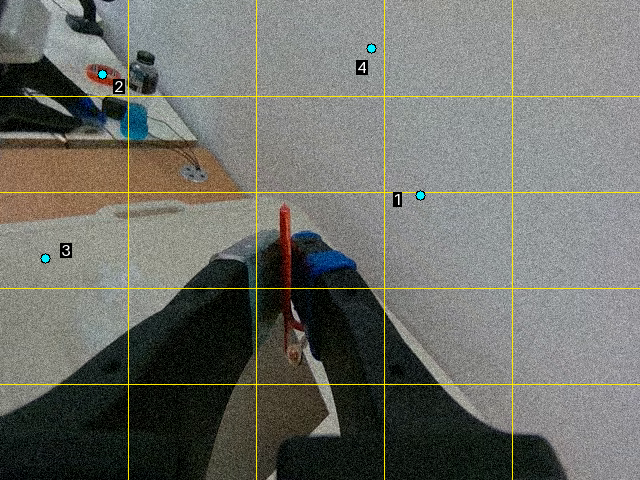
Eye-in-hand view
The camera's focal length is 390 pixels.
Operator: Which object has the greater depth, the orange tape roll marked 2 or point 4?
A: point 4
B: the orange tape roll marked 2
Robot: B
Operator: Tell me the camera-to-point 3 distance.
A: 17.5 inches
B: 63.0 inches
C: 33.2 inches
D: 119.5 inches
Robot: A
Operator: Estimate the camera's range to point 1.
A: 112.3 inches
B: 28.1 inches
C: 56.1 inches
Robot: B
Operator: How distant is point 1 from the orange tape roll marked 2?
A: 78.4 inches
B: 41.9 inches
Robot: B
